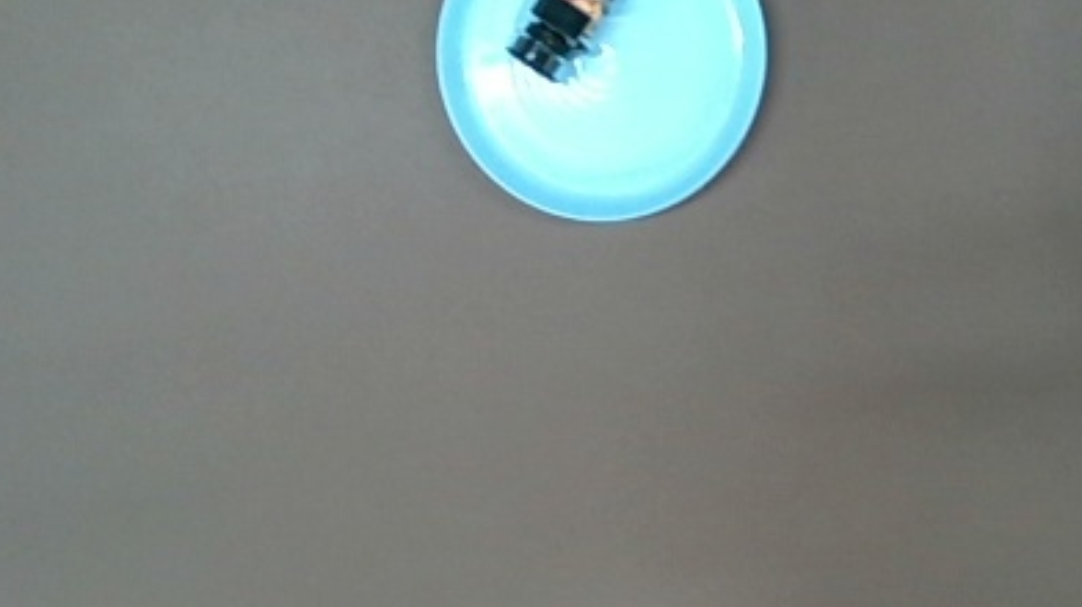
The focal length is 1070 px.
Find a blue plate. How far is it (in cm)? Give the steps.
Pixel: (616, 139)
Edges: (437, 52), (765, 52)
Apparent span = 765 − 437 = 328 px
True span ≈ 18.6 cm
Distance from the camera = focal length × true span / apparent span = 1070 × 18.6 / 328 = 60.7 cm
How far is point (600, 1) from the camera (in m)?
0.591
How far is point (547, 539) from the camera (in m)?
0.669
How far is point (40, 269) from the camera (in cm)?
66.6
